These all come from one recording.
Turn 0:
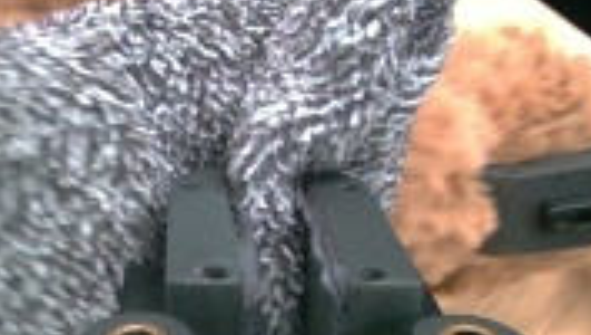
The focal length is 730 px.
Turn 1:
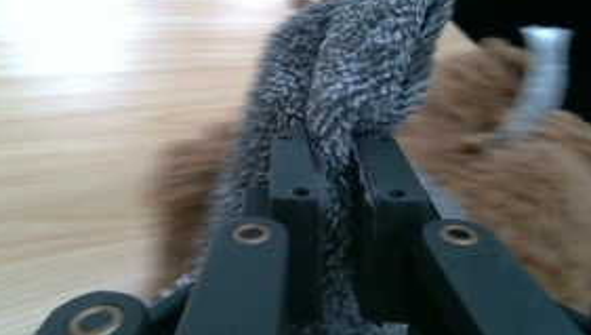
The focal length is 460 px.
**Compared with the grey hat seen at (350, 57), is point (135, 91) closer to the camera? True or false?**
False

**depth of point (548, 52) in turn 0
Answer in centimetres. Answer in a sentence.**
Looking through the camera, point (548, 52) in turn 0 is about 20.2 cm away.

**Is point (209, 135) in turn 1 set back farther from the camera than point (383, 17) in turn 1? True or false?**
True

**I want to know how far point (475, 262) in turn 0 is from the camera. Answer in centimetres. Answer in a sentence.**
Seen from the camera, point (475, 262) in turn 0 lies at a depth of 19.9 cm.

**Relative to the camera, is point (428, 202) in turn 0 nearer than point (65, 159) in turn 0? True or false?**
False

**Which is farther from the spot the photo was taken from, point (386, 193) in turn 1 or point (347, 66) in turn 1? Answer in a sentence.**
Measured from the camera, the farther of point (386, 193) in turn 1 and point (347, 66) in turn 1 is point (347, 66) in turn 1.

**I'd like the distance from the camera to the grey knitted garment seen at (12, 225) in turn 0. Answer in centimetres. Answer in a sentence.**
In camera coordinates, the grey knitted garment seen at (12, 225) in turn 0 has a depth of 9.6 cm.

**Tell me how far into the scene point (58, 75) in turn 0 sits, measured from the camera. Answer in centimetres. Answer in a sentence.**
The estimated depth of point (58, 75) in turn 0 from the camera is 10.5 cm.

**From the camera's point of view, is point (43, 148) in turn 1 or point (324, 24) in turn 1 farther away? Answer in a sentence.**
Between point (324, 24) in turn 1 and point (43, 148) in turn 1, the object deeper in the scene is point (43, 148) in turn 1.

